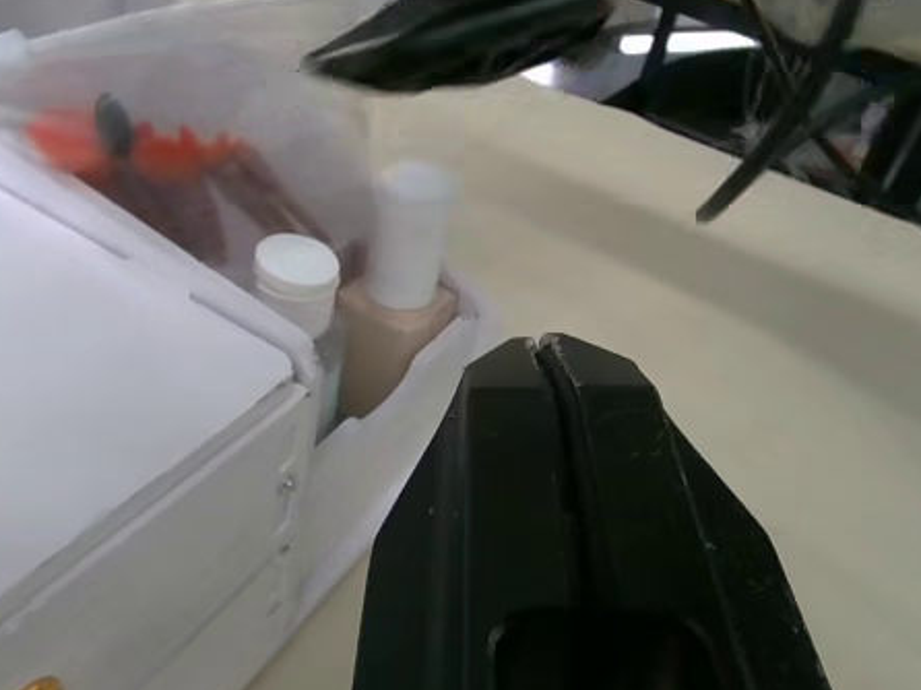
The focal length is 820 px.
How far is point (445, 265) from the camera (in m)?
0.292
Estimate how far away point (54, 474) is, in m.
0.139
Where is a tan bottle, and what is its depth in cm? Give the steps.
Position in the image: (397, 304)
Edge pixels: (396, 166), (399, 383)
Size in pixels = sqrt((399 - 396)^2 + (383 - 166)^2) = 217 px
Real size ≈ 7.2 cm
Depth = focal length * real size / size in pixels = 820 * 7.2 / 217 = 27.2 cm
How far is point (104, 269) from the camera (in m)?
0.186
